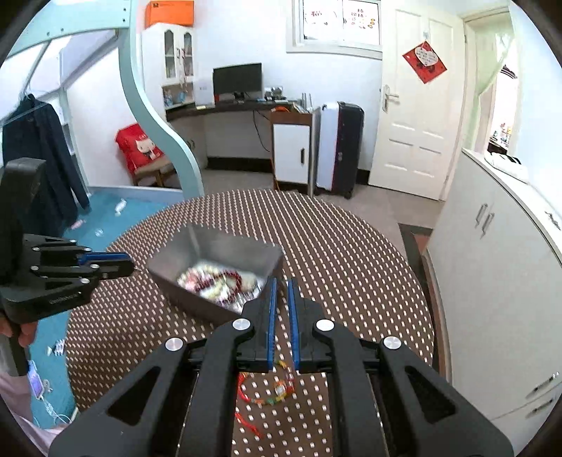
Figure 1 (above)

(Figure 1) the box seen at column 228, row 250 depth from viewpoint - 0.29 m
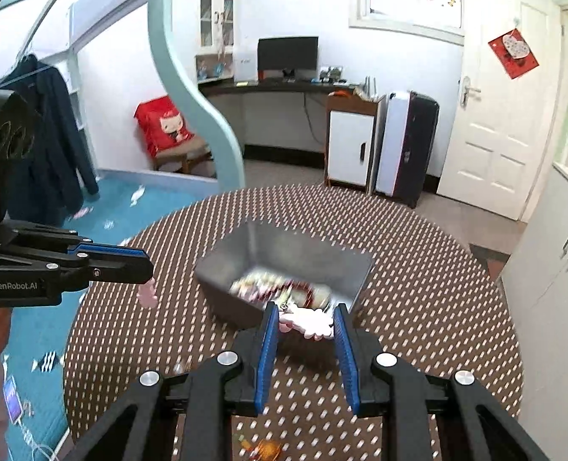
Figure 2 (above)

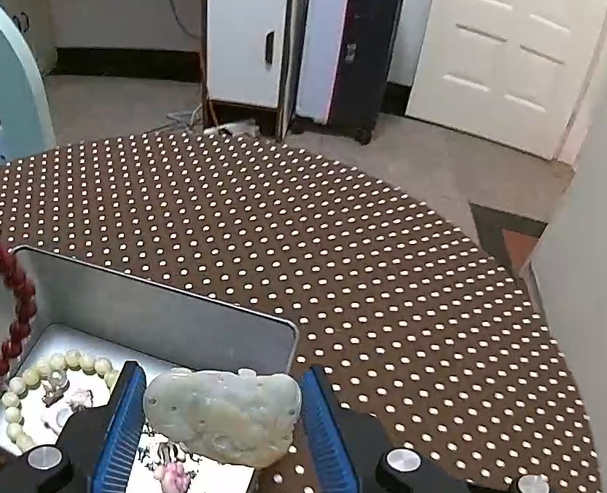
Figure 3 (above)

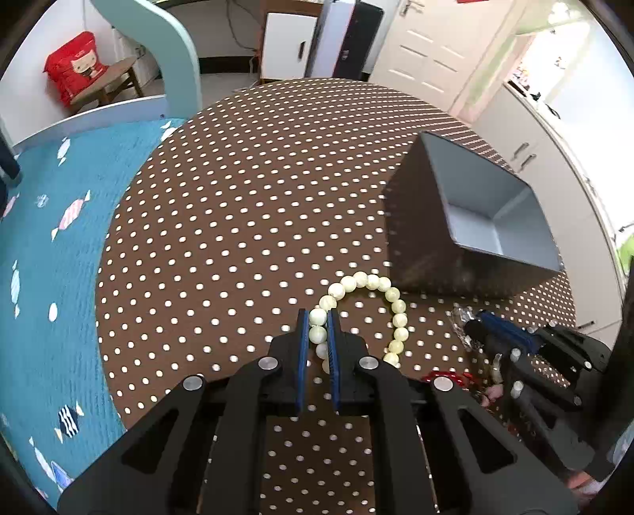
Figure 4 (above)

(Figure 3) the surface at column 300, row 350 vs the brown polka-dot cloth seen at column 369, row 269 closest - the surface at column 300, row 350
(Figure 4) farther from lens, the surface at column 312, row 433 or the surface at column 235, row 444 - the surface at column 312, row 433
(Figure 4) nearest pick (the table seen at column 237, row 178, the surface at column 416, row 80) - the table seen at column 237, row 178
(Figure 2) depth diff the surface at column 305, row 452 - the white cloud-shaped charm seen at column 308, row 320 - 0.03 m
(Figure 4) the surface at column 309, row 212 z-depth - 0.18 m
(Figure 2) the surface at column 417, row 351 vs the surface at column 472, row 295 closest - the surface at column 417, row 351
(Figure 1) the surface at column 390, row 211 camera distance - 1.70 m
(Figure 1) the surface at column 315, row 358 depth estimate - 0.06 m
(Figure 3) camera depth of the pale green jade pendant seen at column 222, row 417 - 0.11 m
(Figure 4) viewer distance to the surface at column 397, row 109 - 0.28 m
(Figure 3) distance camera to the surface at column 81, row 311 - 0.22 m
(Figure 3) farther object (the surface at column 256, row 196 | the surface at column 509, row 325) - the surface at column 256, row 196
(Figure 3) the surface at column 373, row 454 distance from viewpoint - 0.08 m
